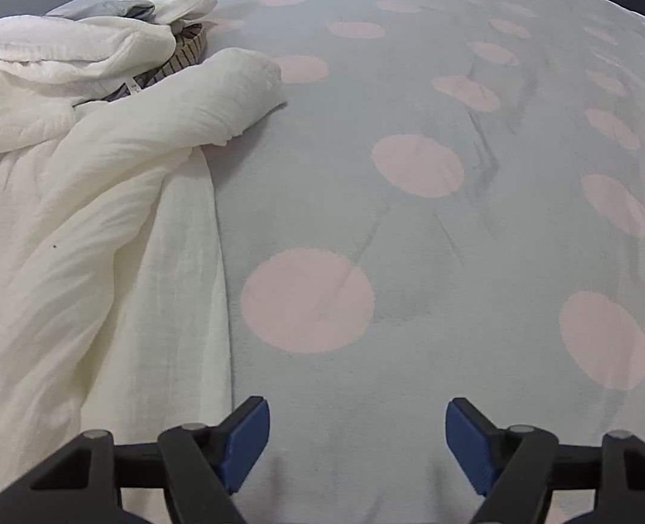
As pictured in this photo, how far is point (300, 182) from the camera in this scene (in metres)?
0.31

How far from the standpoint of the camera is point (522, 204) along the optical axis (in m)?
0.31

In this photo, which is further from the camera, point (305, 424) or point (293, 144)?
point (293, 144)

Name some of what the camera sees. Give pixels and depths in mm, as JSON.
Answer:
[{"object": "bed", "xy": [428, 230], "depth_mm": 287}]

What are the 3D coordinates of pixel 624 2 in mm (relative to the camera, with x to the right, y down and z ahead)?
(1374, -1277, 1506)

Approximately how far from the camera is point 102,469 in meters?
0.07

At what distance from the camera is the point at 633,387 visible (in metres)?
0.21

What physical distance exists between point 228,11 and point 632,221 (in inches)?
22.78

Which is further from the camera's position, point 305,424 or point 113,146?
point 113,146

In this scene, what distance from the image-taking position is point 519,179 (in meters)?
0.33

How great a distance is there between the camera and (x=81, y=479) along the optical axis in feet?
0.24

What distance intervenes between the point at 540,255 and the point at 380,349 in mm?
135

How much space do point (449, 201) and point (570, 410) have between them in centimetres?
16.4

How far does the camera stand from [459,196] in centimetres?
31.1

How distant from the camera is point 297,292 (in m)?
0.25

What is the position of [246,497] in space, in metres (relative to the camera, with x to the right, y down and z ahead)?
(-0.036, 0.104, 0.179)

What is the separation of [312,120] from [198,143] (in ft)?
0.39

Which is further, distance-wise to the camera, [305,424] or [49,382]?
[305,424]
